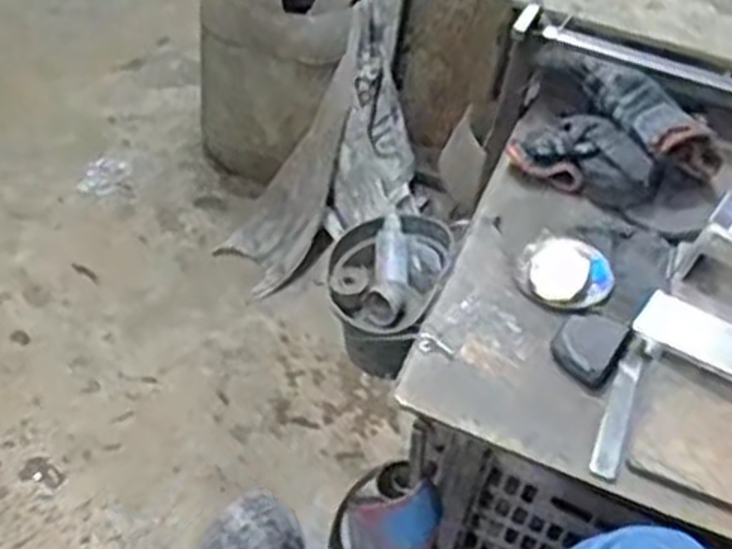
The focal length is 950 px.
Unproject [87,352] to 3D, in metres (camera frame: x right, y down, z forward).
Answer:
(-0.451, 0.127, 1.540)

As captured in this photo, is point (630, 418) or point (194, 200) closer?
point (630, 418)

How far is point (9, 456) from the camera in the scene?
1386 millimetres

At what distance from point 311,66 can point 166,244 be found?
0.423m

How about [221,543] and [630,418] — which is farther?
[630,418]

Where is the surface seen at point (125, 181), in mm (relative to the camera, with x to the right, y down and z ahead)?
(-462, -179, 1825)

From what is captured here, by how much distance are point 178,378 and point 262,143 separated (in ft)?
1.524

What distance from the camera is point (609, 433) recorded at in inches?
29.40

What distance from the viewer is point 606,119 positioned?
0.917 meters

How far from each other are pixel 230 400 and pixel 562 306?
0.806 metres

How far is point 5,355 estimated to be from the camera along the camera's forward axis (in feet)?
4.977

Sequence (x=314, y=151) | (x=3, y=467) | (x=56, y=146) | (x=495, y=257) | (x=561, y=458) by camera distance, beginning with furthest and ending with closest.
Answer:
1. (x=56, y=146)
2. (x=314, y=151)
3. (x=3, y=467)
4. (x=495, y=257)
5. (x=561, y=458)

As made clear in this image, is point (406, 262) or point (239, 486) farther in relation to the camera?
point (239, 486)

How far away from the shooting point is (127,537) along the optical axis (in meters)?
1.319

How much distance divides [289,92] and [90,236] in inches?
17.48

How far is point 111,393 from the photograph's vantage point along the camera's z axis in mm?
1480

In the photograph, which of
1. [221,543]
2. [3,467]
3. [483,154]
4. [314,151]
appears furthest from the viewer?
[314,151]

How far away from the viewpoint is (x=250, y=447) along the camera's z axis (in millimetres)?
1448

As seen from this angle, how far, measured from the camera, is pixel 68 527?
4.313ft

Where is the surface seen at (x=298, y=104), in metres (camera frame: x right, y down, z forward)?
(-0.116, -0.292, 1.638)

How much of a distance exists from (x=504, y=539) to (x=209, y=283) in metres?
0.803

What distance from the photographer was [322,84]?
1599mm

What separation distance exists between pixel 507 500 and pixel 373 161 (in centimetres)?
76.5
